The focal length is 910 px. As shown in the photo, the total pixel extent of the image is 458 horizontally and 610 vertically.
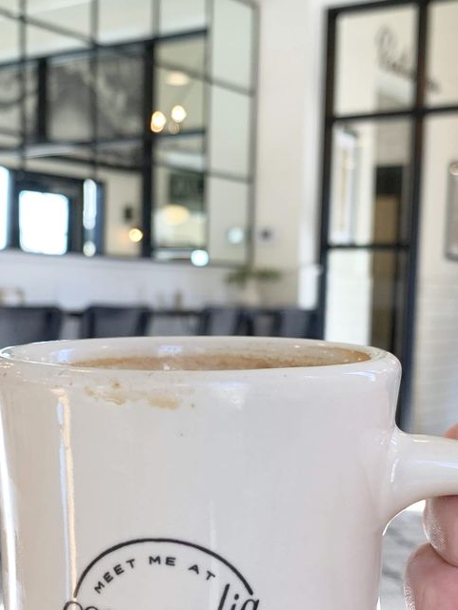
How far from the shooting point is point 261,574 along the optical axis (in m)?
0.40

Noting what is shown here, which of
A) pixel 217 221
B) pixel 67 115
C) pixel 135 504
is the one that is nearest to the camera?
pixel 135 504

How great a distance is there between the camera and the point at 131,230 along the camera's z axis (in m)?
5.86

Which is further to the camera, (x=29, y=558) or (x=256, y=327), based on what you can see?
(x=256, y=327)

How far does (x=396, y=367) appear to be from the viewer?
46cm

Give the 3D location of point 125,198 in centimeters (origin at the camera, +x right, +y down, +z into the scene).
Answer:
(-65, -66, 580)

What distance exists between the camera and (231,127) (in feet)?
21.6

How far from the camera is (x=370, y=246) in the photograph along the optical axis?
6.61 m

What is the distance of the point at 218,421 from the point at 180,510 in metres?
0.04

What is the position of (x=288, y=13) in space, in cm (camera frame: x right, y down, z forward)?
(41, -202, 667)

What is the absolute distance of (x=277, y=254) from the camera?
6547 mm

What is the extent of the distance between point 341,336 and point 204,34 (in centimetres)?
230

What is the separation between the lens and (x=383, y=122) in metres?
6.63

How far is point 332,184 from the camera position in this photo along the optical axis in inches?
263

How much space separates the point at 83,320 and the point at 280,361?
323 cm

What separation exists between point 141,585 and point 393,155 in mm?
6431

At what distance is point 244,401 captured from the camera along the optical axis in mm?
398

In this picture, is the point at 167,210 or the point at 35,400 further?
the point at 167,210

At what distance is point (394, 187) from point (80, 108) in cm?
231

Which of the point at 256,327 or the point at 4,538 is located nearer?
the point at 4,538

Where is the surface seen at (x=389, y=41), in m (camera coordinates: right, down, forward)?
(1.12, -1.82, 6.61)

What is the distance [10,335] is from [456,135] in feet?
17.2

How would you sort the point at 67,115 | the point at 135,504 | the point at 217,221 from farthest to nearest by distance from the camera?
the point at 217,221 > the point at 67,115 > the point at 135,504
